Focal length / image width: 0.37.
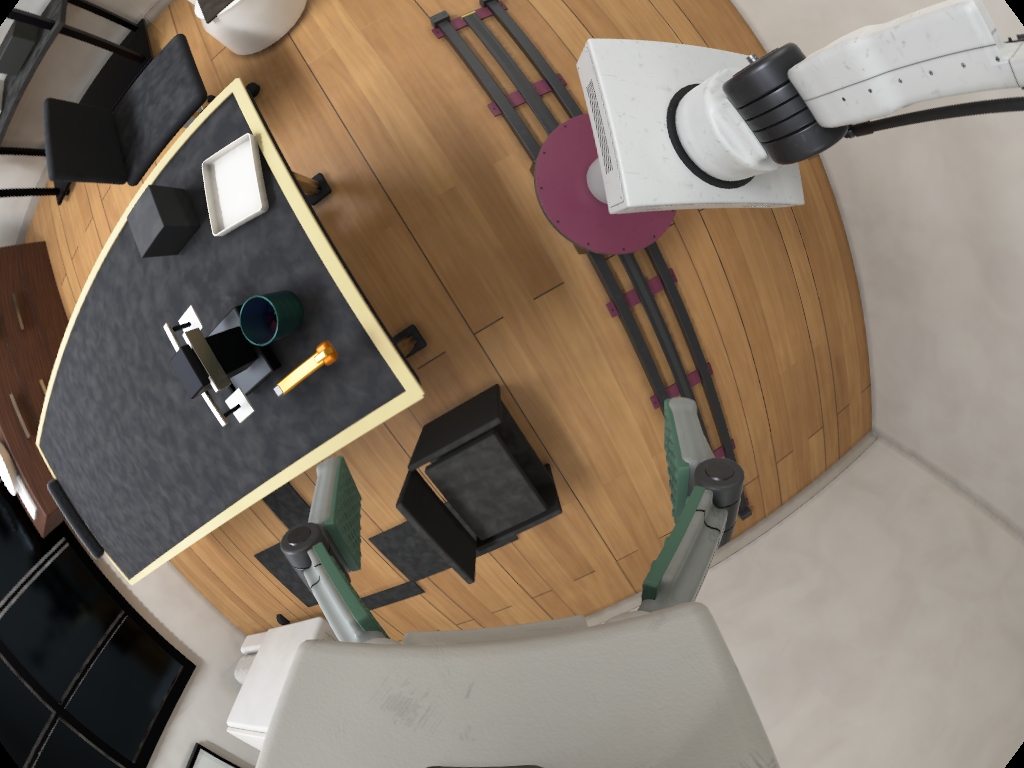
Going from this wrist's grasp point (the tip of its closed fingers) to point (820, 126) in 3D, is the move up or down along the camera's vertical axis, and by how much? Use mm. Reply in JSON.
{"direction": "up", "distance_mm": 321}

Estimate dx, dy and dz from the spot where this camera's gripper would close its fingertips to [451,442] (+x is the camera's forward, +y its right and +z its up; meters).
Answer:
(1.020, -0.189, -0.156)

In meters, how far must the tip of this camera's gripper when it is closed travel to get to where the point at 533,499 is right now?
1.159

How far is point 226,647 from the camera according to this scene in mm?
1815

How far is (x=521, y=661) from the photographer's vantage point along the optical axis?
1.85 inches

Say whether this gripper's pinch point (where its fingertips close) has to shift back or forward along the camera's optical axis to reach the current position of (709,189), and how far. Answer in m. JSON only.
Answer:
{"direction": "forward", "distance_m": 0.334}

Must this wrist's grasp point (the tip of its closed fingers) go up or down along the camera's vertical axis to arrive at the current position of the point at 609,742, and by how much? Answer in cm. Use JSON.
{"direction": "down", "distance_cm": 1.7}

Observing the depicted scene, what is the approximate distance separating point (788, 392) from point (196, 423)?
2357 millimetres

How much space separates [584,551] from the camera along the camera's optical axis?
5.833 ft

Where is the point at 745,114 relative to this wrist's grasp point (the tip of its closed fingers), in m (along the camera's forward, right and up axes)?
(0.161, 0.291, 0.362)

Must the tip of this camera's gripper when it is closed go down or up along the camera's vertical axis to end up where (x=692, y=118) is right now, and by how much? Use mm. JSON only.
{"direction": "up", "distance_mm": 408}

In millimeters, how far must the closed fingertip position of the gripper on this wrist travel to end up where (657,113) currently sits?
584

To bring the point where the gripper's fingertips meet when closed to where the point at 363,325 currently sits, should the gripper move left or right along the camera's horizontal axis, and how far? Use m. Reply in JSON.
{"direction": "left", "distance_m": 0.273}

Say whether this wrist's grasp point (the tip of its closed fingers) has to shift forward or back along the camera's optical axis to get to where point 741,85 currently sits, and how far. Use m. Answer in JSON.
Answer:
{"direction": "forward", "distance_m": 0.123}

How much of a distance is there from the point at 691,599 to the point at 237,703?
2673 millimetres

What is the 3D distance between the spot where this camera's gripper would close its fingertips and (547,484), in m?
1.336

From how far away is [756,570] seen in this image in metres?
1.584

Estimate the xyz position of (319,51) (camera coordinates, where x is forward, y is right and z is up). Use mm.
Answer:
(980, -799, 1381)

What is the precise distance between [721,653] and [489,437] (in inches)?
45.02

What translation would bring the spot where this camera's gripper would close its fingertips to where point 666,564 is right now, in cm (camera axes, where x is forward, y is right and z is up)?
(-8.2, 3.8, -1.1)
